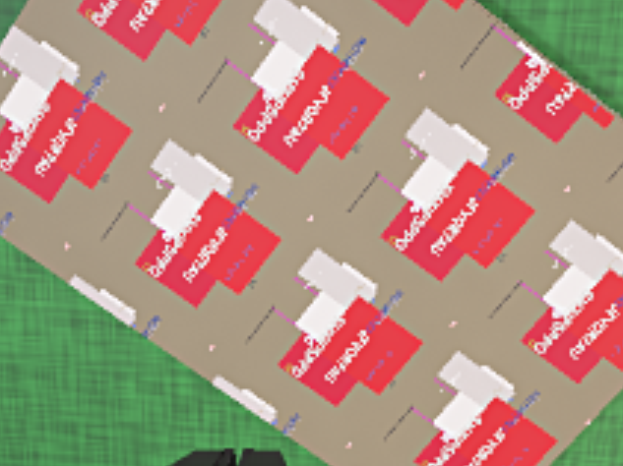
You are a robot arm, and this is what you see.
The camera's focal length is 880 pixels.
Input: How much further from the camera does the point at (184, 405) appear to be than the book at (329, 175) in centimeters? Round it.
Output: 4 centimetres.
Input: Please tell me the depth of the point at (87, 216) as seen from the camera. (in centimeters) Round it.
Output: 26 centimetres.
Input: Find the distance between the point at (323, 210) and the camera. (in centimeters) Round it.
Output: 25 centimetres.
